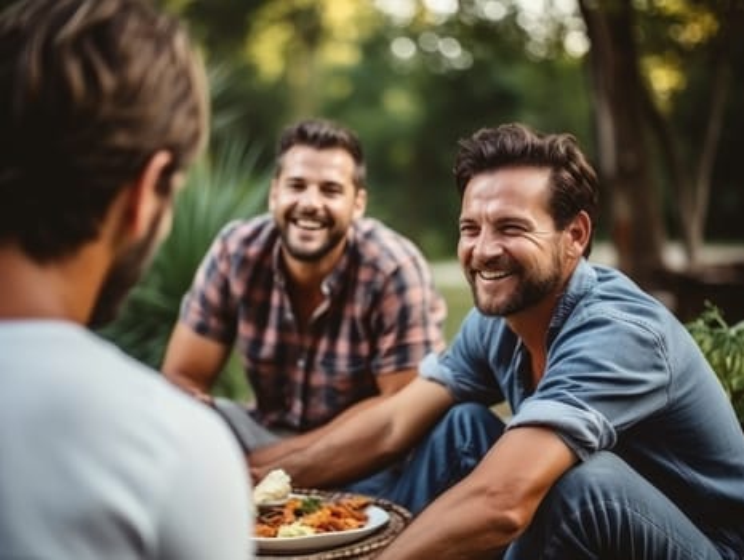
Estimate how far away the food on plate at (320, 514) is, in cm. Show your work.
Endpoints: (255, 519), (368, 506)
True span ≈ 27.5 cm
Span in pixels = √((368 − 255)² + (519 − 506)²) = 114 px
Focal length ≈ 1090 px
Distance = focal length × true span / span in pixels = 1090 × 27.5 / 114 = 262.9 cm
